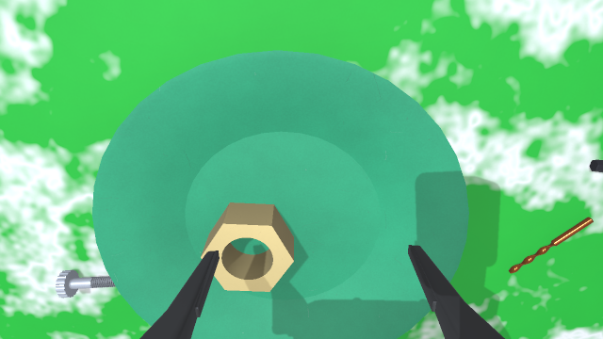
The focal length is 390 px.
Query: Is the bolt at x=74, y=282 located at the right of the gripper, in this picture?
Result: No.
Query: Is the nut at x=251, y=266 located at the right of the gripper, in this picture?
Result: No.
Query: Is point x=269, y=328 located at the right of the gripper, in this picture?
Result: No.
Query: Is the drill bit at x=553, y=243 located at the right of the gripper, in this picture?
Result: Yes.
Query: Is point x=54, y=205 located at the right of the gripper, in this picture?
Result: No.
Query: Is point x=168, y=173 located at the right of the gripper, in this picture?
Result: No.
